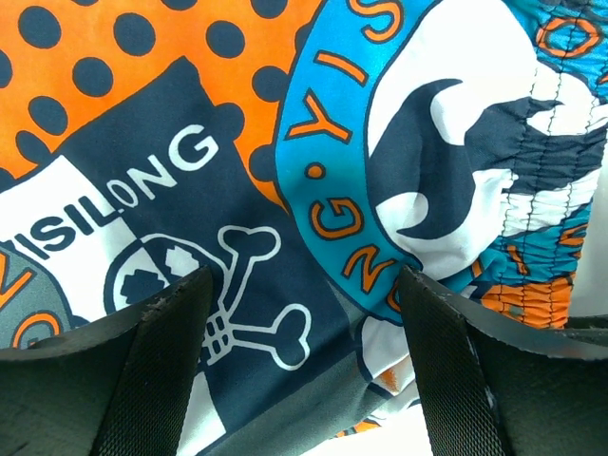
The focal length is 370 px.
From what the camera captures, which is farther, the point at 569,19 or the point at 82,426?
the point at 569,19

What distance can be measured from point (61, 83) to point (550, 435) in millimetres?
165

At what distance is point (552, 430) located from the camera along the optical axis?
6.0cm

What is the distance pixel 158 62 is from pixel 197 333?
0.10m

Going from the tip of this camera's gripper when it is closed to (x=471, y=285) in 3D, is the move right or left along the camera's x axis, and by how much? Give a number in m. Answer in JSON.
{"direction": "right", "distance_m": 0.066}

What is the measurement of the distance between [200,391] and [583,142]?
171 mm

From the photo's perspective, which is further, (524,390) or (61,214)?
(61,214)

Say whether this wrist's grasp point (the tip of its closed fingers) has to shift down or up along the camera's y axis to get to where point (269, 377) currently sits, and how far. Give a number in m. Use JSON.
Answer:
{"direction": "down", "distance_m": 0.041}

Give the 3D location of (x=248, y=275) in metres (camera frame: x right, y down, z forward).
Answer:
(-0.023, 0.017, 0.144)

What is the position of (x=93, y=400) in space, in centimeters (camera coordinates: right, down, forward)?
(-3.9, 3.1, 6.8)

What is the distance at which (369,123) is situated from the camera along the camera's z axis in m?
0.13

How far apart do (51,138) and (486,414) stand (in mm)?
157

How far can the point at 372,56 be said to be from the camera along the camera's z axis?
0.12 metres

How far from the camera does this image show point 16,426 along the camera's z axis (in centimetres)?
5.5

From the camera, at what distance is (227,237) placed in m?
0.14

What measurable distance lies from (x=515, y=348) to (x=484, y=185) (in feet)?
0.25

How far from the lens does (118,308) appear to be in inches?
5.51

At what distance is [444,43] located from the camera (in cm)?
12.3

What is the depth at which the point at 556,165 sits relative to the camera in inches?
5.14

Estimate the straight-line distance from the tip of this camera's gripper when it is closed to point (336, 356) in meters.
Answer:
0.04

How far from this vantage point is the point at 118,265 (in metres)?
0.14

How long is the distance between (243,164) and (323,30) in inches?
2.06

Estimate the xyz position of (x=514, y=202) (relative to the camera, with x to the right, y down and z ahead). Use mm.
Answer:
(75, -10, 134)

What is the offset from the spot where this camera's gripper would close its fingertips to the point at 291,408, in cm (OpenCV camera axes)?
(-0.5, 5.7, 0.6)
